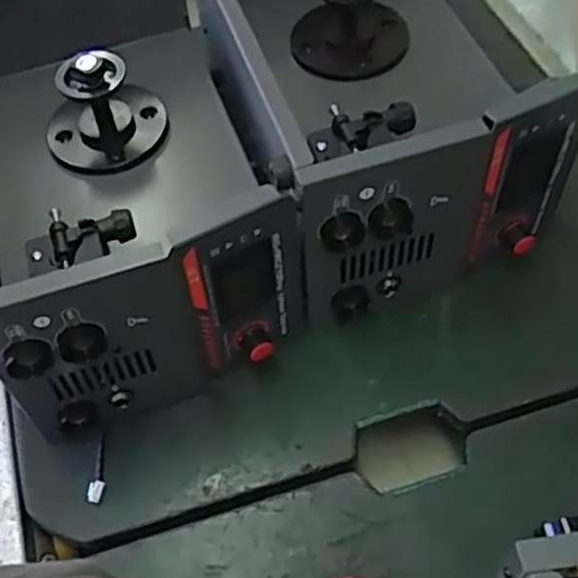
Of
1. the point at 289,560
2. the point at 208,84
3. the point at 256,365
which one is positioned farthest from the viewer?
the point at 208,84

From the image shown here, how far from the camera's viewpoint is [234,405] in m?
0.62

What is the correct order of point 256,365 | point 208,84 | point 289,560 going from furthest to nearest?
point 208,84 → point 256,365 → point 289,560

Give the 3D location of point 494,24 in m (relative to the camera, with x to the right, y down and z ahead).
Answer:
(0.226, -0.291, 0.857)

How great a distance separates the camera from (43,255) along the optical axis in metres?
0.56

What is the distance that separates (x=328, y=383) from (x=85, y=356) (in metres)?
0.20

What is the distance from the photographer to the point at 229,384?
623mm

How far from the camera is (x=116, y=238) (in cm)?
55.9

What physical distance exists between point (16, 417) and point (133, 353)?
0.454ft

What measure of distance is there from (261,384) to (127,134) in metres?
0.25

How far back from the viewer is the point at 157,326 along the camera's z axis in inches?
20.85

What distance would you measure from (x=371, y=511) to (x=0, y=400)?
0.32 metres

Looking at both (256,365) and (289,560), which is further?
(256,365)

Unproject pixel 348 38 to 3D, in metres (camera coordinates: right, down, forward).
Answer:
(0.054, -0.232, 0.713)

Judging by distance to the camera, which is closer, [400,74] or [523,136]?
[523,136]

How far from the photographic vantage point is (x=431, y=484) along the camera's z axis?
0.56 meters

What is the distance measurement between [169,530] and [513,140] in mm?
379

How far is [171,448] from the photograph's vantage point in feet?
1.95

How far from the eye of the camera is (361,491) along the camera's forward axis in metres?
0.56

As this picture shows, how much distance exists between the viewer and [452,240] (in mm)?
605

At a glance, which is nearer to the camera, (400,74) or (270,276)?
(270,276)

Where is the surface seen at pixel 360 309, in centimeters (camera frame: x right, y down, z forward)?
(5.9, 1.7, 63.5)

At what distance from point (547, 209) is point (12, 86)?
0.51 m
